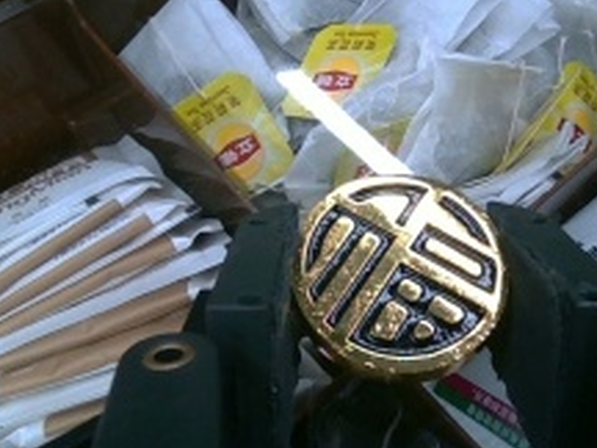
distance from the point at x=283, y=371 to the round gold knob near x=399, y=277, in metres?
0.020 metres.
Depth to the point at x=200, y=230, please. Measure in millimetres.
147 millimetres.
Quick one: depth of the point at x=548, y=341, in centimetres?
7.1 centimetres.
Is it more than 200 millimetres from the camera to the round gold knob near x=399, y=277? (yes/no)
No.
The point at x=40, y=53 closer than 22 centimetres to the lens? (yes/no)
Yes.
